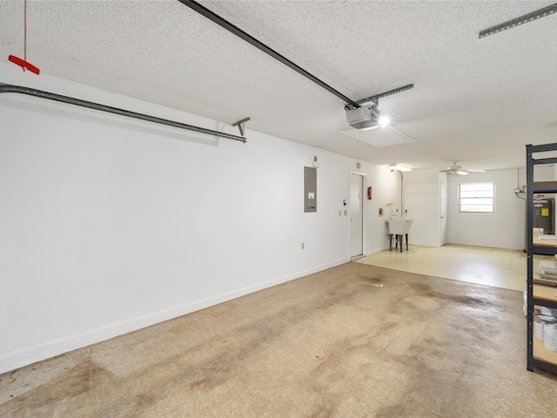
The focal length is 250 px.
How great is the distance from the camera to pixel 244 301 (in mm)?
3462

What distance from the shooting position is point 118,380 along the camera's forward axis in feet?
6.24

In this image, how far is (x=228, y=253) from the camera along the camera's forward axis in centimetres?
351

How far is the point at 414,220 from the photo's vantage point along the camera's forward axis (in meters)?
8.14

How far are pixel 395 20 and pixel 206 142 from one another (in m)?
2.41

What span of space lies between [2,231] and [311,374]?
9.00 ft

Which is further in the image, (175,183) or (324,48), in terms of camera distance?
(175,183)

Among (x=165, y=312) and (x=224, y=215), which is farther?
(x=224, y=215)

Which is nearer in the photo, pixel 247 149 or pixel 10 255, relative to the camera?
pixel 10 255

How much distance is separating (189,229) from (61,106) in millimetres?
1701

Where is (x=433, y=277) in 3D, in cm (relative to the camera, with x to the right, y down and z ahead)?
(284, 125, 459)

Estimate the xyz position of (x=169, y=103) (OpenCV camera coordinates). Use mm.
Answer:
(-1241, -1194, 2792)

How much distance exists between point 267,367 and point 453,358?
1.61 metres

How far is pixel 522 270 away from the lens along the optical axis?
5.04 meters

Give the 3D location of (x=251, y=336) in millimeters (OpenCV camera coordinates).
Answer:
(-281, 1306, 2554)

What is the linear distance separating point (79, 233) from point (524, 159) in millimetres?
8611

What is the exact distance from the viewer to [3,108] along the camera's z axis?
77.9 inches

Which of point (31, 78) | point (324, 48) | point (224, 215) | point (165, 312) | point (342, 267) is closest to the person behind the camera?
point (324, 48)

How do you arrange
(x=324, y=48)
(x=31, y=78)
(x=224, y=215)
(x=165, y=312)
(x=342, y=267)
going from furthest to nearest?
(x=342, y=267) → (x=224, y=215) → (x=165, y=312) → (x=31, y=78) → (x=324, y=48)

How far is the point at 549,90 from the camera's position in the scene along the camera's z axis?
2464 millimetres

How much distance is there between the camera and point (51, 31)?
1621mm

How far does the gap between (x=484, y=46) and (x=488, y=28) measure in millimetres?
211

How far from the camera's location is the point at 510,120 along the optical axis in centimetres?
328
